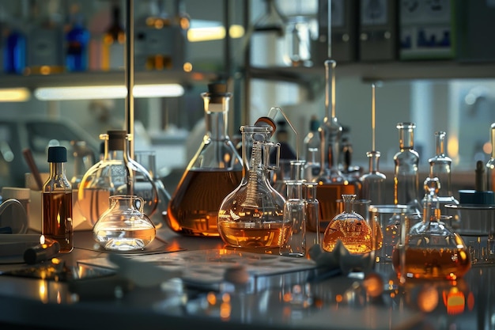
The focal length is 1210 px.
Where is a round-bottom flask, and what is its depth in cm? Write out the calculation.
Position in the image: (253, 197)
Endpoints: (250, 246), (258, 127)
Size in pixels = √((258 − 250)² + (246 − 127)²) = 119 px
Physical size ≈ 16.4 cm
Depth = focal length × physical size ÷ size in pixels = 1210 × 16.4 ÷ 119 = 166.8 cm
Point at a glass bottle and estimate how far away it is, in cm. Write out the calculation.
Position in the image: (331, 155)
Endpoints: (328, 223), (330, 60)
Size in pixels = √((330 − 328)² + (223 − 60)²) = 163 px
Physical size ≈ 25.7 cm
Depth = focal length × physical size ÷ size in pixels = 1210 × 25.7 ÷ 163 = 190.8 cm
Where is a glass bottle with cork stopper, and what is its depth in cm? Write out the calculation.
Position in the image: (58, 201)
Endpoints: (55, 146), (60, 252)
Size in pixels = √((60 − 55)² + (252 − 146)²) = 106 px
Physical size ≈ 14.2 cm
Depth = focal length × physical size ÷ size in pixels = 1210 × 14.2 ÷ 106 = 162.1 cm
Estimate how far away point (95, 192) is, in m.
1.840
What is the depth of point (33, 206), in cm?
187.9
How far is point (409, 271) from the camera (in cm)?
145.4
